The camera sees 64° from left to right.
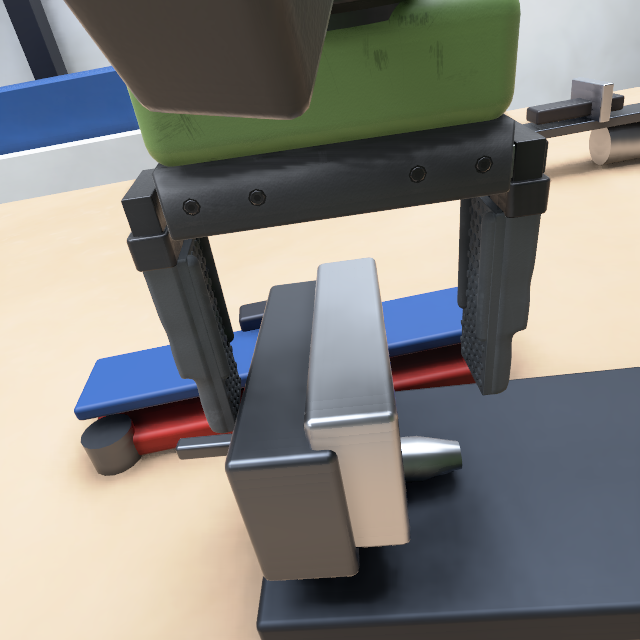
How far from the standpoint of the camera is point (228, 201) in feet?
0.448

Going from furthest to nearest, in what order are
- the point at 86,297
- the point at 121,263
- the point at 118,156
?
1. the point at 118,156
2. the point at 121,263
3. the point at 86,297

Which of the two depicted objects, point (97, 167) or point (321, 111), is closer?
point (321, 111)

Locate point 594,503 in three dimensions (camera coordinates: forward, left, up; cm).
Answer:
(21.1, -11.3, -7.6)

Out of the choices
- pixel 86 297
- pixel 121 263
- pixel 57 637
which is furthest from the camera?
pixel 121 263

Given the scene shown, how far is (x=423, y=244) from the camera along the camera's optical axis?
0.510m

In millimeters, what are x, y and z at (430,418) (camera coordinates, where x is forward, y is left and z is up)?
(269, -58, -52)

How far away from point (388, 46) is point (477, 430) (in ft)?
0.631

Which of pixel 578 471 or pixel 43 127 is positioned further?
pixel 43 127

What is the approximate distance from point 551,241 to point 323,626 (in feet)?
1.306

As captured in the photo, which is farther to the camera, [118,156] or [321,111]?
[118,156]

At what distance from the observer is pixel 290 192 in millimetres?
136

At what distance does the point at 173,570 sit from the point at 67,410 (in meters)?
0.176

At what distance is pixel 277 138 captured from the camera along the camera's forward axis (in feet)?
0.420

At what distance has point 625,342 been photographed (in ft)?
1.083

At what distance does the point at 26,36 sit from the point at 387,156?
2549 millimetres

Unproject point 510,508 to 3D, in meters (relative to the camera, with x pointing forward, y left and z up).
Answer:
(0.215, -0.080, -0.079)

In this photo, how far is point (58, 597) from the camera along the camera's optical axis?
0.239 m

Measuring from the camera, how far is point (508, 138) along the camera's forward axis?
133 millimetres

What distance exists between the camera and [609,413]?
0.251 meters

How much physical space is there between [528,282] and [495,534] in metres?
0.106

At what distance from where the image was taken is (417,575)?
197mm

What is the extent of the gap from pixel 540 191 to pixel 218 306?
0.380 feet
